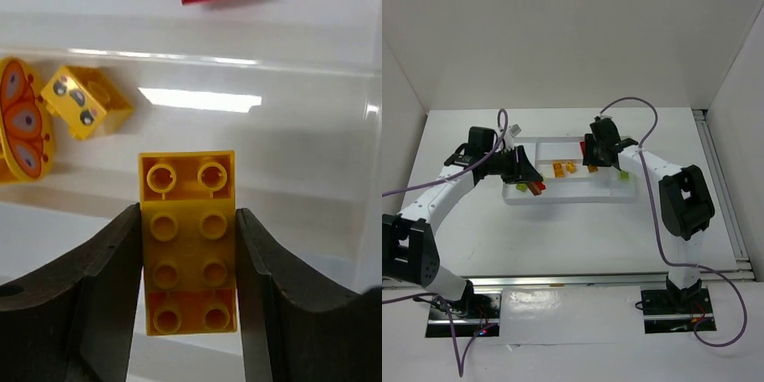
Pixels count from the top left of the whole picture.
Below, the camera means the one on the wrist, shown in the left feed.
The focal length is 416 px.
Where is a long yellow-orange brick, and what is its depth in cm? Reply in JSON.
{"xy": [188, 242], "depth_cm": 13.4}
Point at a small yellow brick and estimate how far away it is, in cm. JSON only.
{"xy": [85, 102], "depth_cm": 18.9}
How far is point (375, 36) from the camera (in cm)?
18.4
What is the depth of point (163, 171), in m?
0.135
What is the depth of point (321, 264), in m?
0.211
